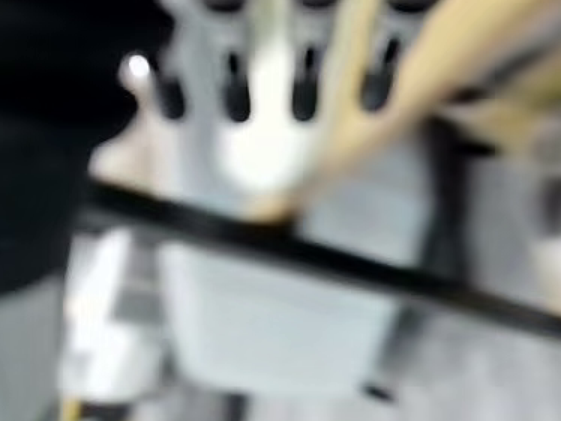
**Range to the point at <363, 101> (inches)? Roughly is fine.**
roughly 6 inches

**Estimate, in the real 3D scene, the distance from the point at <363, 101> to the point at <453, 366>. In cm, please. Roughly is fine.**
roughly 99 centimeters

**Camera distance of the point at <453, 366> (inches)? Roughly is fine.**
roughly 40 inches

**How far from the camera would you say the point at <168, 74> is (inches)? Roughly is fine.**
roughly 5 inches

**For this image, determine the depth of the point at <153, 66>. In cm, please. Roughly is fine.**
roughly 12 centimeters

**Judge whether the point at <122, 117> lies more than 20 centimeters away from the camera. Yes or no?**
no

